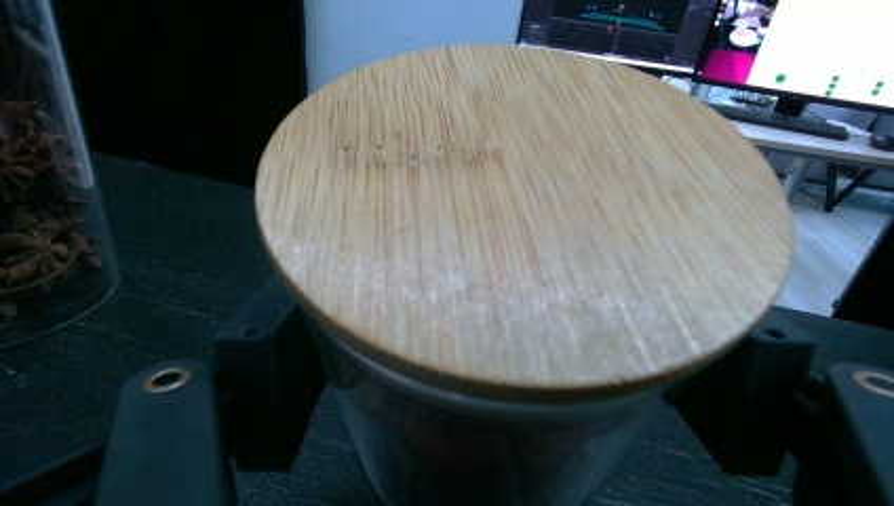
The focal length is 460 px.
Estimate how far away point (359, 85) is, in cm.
8.4
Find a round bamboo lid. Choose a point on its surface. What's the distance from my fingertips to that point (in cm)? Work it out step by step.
Where the fingertips would meet: at (482, 279), depth ≈ 11.2 cm
Round bamboo lid: at (523, 213), depth ≈ 6.3 cm
Ahead = object depth − fingertip depth = 6.3 − 11.2 = -4.9 cm
Right of the fingertips ≈ 0.2 cm
Down from the fingertips ≈ -1.2 cm
Distance = √(ahead² + right² + down²) = √((-4.9)² + 0.2² + (-1.2)²) = 5.0 cm
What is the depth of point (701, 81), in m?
1.688
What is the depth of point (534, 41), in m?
1.814
